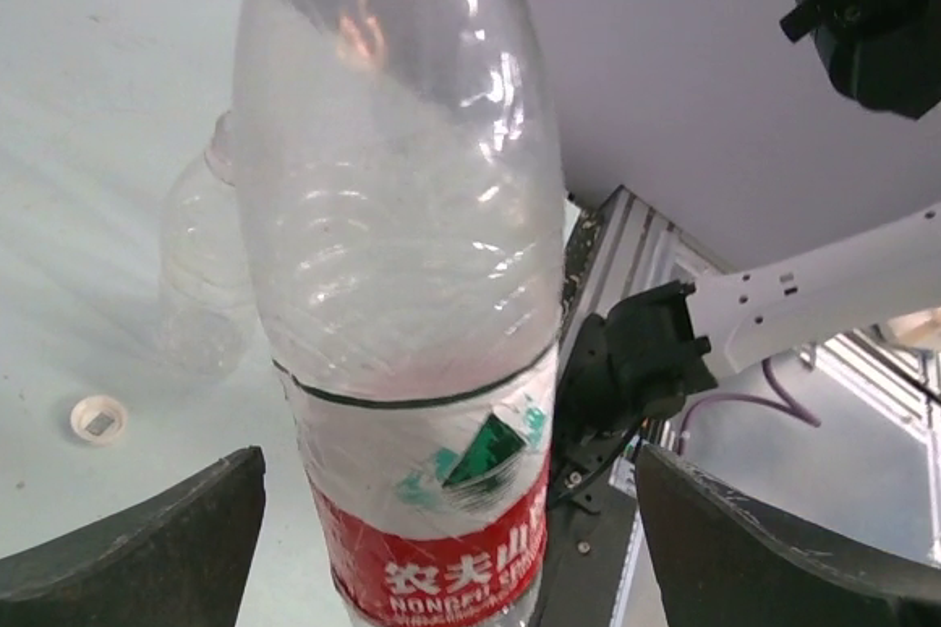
[request] Taking the top-left corner as the origin, which would have the minimum y pixel coordinate, the bottle located at (404, 213) or the red-white label located at (413, 585)?
[reply] the bottle
[request] Suppose the wrist-camera picture is spun 180 degrees. Of the bottle located at (404, 213) or the red-white label located at (413, 585), which ends up closer to the image's bottom?
[reply] the bottle
